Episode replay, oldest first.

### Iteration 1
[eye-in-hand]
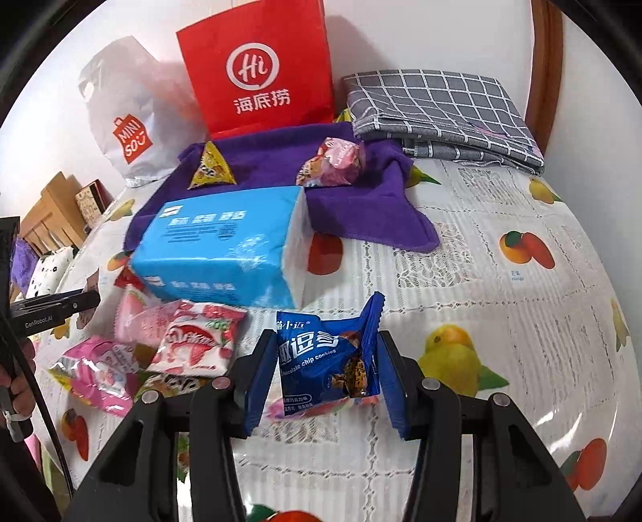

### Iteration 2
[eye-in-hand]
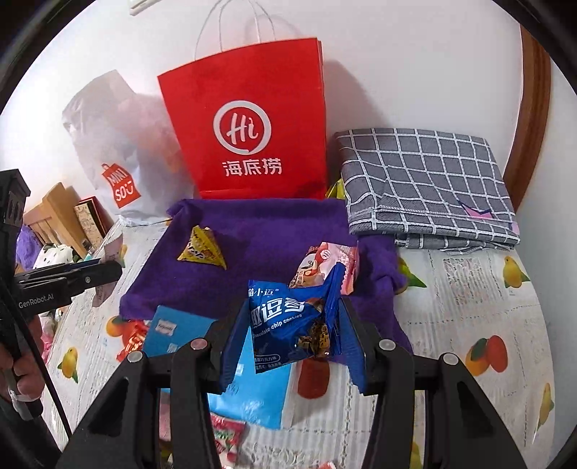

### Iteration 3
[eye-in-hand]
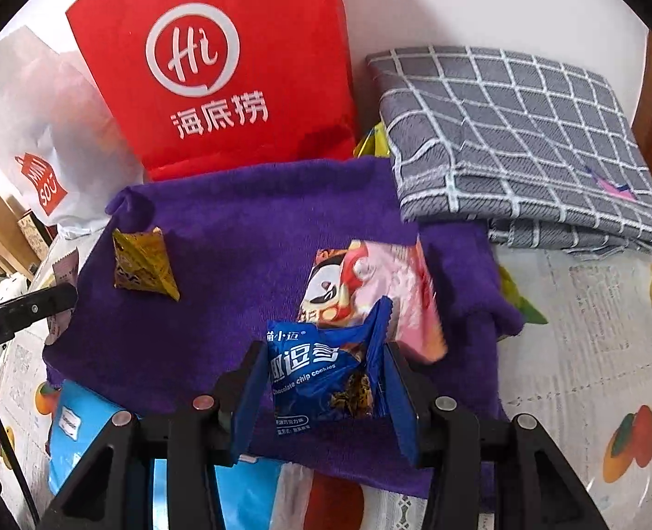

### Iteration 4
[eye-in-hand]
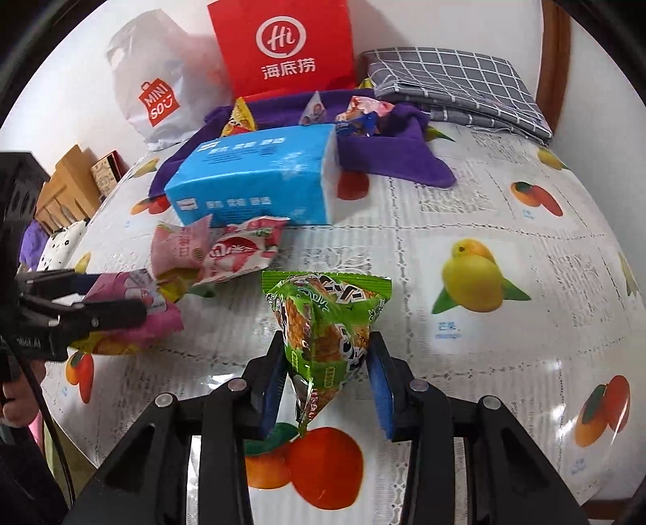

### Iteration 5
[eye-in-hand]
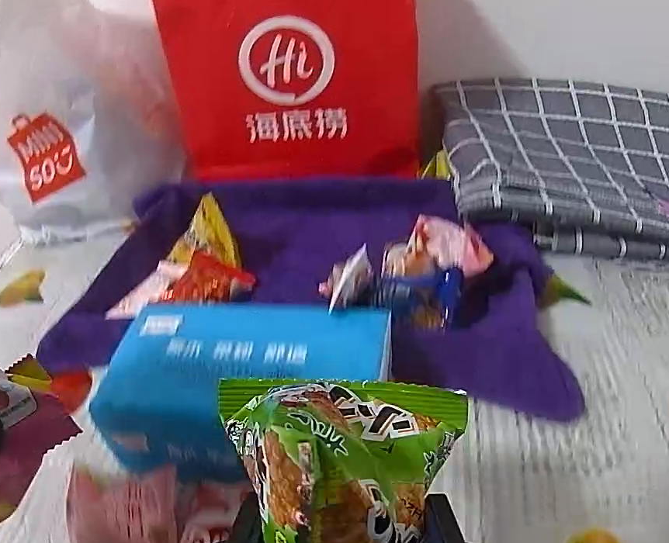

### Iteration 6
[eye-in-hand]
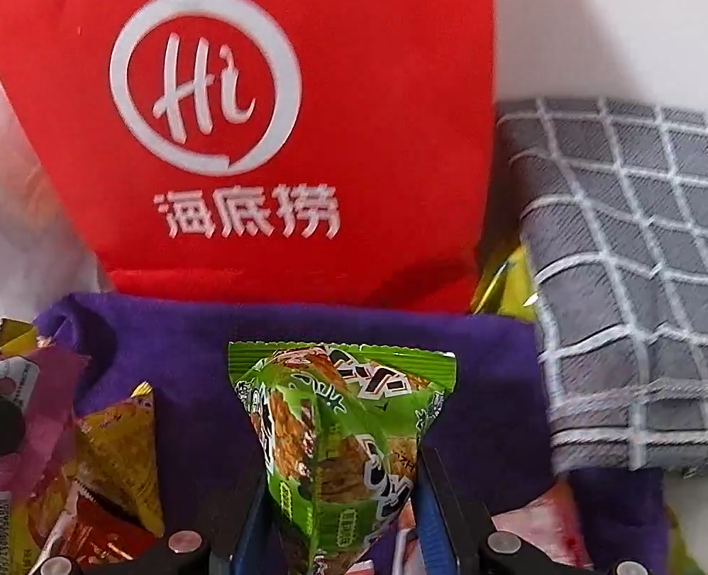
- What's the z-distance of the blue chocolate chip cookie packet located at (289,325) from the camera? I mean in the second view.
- I'd say 0.109 m.
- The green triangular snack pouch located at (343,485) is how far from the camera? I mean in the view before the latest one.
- Roughly 0.079 m from the viewpoint.
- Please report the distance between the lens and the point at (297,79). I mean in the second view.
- Approximately 0.214 m.
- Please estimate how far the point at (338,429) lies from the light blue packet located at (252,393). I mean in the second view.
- Roughly 0.098 m.
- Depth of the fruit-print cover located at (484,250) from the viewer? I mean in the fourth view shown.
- It's about 0.173 m away.
